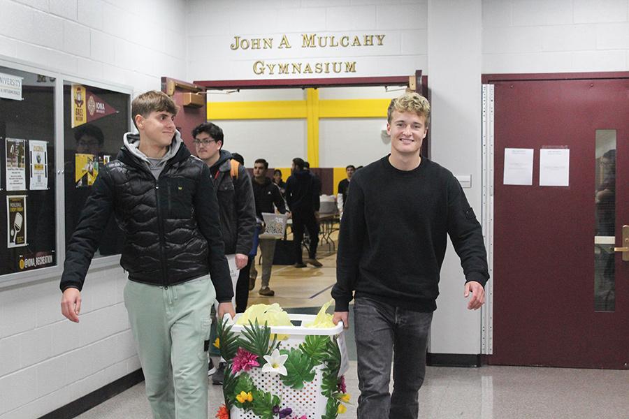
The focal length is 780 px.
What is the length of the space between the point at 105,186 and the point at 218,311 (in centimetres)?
70

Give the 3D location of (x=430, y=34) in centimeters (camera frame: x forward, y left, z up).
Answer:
(559, -83, 125)

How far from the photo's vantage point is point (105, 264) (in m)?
4.73

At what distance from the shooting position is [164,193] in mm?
3115

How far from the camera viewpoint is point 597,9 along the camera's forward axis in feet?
18.3

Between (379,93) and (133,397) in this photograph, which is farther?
(379,93)

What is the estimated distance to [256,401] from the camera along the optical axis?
2936mm

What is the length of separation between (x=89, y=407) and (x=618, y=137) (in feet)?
13.1

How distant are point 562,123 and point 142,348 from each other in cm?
369

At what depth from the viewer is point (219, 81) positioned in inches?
237

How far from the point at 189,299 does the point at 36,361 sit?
135cm

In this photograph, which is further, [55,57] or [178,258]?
[55,57]

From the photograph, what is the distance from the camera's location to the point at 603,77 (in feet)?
18.3

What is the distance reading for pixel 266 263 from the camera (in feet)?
29.7

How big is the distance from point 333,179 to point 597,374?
12.4 meters

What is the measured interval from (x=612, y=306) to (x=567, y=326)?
13.7 inches

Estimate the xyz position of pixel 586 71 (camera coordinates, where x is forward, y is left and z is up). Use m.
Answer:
(5.61, -1.95, 0.99)

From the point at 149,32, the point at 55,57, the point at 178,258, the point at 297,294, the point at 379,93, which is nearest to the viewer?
the point at 178,258

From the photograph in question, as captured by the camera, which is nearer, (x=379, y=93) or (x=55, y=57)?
(x=55, y=57)

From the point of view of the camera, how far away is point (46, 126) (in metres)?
4.11

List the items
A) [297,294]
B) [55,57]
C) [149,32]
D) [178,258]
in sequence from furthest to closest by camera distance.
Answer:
[297,294], [149,32], [55,57], [178,258]

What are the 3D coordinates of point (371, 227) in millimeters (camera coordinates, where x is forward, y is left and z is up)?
(3162, -230, -72)

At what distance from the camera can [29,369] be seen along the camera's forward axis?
13.0 ft
